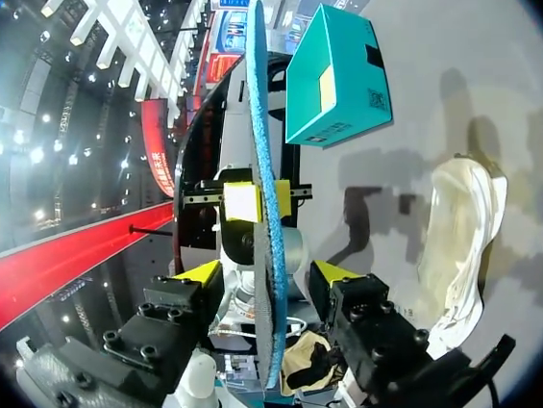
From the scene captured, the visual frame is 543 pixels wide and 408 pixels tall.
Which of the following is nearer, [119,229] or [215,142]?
[215,142]

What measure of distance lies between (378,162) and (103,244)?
673.7 cm

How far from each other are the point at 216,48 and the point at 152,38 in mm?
2533

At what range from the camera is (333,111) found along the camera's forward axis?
345 millimetres

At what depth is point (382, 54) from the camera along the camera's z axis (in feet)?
1.04

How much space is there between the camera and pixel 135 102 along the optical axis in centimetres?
500.3

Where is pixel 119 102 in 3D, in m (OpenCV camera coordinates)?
(-4.726, -3.052, 4.435)

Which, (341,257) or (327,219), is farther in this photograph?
(327,219)

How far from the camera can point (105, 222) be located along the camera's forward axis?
457.0 cm

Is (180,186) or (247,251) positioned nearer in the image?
(247,251)

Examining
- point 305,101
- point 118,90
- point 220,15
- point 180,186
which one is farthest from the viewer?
point 220,15

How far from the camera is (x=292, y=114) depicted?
2.159 feet

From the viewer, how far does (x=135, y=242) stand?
576.0 centimetres

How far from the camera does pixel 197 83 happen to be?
18.985 ft

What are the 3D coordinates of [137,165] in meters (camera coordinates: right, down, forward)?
(-4.511, -1.209, 5.744)

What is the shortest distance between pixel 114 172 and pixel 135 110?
217.2 centimetres

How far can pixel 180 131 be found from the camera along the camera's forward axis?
579.9 cm

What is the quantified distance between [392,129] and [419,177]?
0.12 metres

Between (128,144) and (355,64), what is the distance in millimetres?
6989

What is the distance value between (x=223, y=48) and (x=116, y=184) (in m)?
5.70

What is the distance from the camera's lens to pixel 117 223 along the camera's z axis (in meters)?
5.08

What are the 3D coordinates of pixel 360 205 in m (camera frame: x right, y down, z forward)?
(0.223, 0.006, 0.475)

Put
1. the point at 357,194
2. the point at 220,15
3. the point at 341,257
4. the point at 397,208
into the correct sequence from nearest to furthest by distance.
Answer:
the point at 397,208
the point at 357,194
the point at 341,257
the point at 220,15
